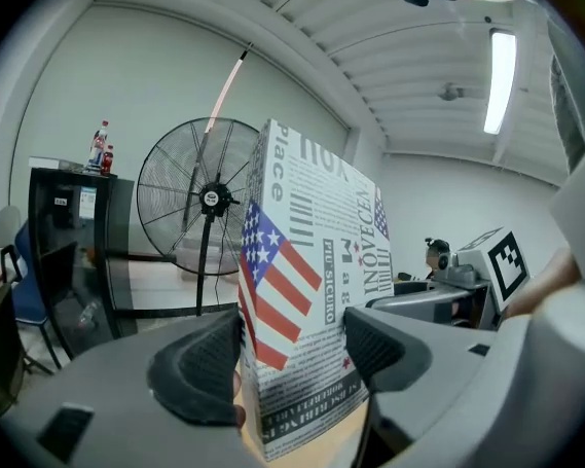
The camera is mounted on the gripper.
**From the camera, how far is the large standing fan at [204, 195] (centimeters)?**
64.2 centimeters

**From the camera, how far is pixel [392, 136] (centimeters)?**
211.1 centimeters

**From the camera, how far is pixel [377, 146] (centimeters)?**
222.3 centimeters

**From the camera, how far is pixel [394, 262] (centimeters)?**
226.4 centimeters

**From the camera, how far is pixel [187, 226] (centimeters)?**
65.1 centimeters

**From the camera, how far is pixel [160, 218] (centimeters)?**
56.9 centimeters

